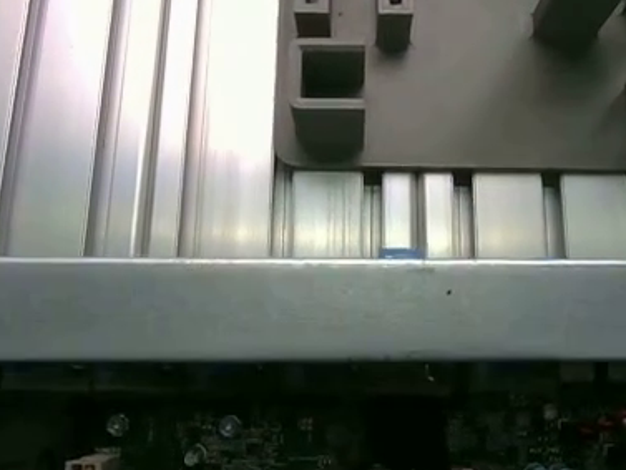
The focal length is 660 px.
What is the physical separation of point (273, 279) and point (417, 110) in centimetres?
20.4

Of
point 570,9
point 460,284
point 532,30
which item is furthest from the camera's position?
point 532,30

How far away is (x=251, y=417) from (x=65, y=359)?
0.499ft

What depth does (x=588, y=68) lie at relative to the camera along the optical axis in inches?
11.67

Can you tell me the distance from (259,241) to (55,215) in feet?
0.30

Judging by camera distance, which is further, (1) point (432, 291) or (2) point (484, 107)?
(2) point (484, 107)

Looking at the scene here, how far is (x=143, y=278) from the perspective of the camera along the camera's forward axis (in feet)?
0.37

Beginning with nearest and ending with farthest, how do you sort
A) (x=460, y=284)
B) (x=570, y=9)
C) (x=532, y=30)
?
(x=460, y=284) < (x=570, y=9) < (x=532, y=30)

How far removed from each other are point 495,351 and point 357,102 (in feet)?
0.57

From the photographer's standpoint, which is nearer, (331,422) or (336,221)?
(331,422)

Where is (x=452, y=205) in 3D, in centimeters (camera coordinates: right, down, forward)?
(6.3, -1.3, 28.9)

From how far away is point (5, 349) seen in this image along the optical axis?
111 mm

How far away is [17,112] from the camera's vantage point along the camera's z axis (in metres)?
0.31

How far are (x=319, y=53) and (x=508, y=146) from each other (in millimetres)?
95

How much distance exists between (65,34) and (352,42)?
0.470 feet

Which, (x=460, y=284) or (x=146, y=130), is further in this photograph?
(x=146, y=130)

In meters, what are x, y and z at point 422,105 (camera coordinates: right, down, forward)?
(0.051, -0.060, 0.297)

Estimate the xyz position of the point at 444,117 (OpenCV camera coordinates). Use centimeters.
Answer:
(6.0, -5.4, 29.5)

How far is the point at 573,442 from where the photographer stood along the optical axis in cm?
24.3

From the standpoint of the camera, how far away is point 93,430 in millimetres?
255

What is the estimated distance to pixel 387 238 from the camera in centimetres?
28.6

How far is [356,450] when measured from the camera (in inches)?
9.77

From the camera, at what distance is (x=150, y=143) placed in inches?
11.93
